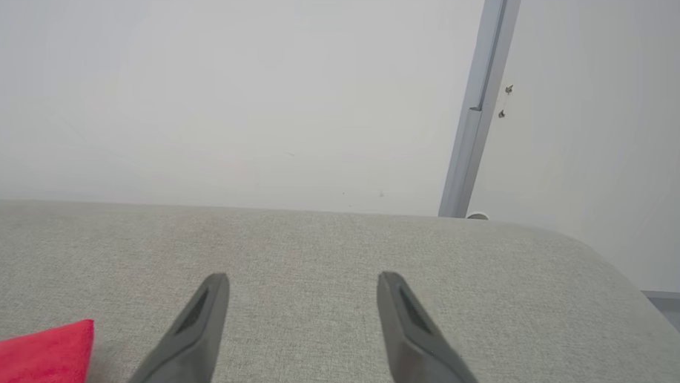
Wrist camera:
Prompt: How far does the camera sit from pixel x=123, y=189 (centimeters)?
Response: It's 64.9 centimeters away.

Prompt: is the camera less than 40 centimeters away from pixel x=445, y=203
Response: nope

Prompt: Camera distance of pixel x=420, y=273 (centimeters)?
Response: 35.0 centimeters from the camera.

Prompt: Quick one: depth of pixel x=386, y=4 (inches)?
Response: It's about 21.8 inches away.

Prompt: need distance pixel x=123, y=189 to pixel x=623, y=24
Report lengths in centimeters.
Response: roughly 88.8 centimeters

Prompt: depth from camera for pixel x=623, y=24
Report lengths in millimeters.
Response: Its depth is about 629 millimeters.

